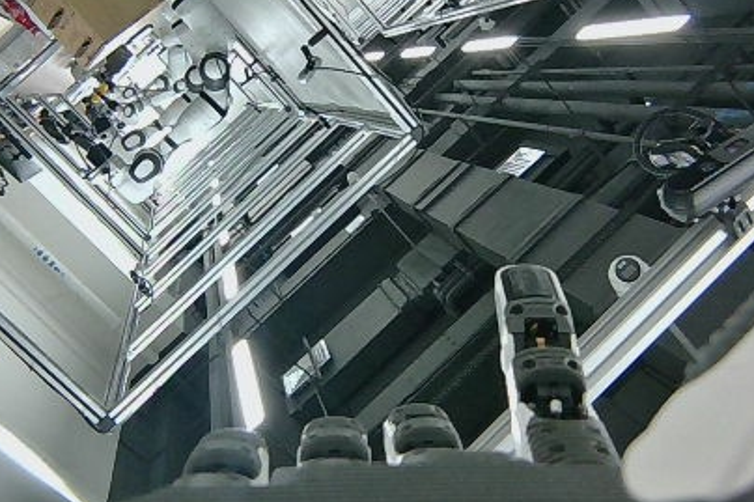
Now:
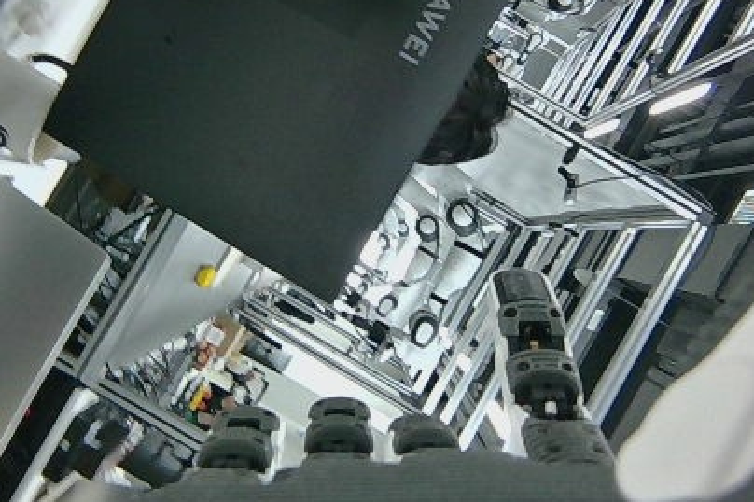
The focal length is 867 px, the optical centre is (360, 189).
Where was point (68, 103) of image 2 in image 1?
out of view
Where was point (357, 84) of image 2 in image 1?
out of view
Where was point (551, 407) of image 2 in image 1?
on the gripper
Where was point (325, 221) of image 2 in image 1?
out of view
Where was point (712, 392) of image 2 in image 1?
on the gripper
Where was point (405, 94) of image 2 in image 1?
out of view
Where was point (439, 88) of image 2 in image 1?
out of view
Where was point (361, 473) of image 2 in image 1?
on the gripper
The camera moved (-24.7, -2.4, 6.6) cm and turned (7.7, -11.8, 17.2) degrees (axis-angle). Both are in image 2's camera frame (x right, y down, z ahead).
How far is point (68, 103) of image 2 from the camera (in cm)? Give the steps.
Same point in image 1: out of view, so can't triangulate
Depth by eye ≈ 77.8 cm
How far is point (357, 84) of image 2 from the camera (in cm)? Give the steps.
Same point in image 1: out of view, so can't triangulate
Depth by eye ≈ 74.7 cm
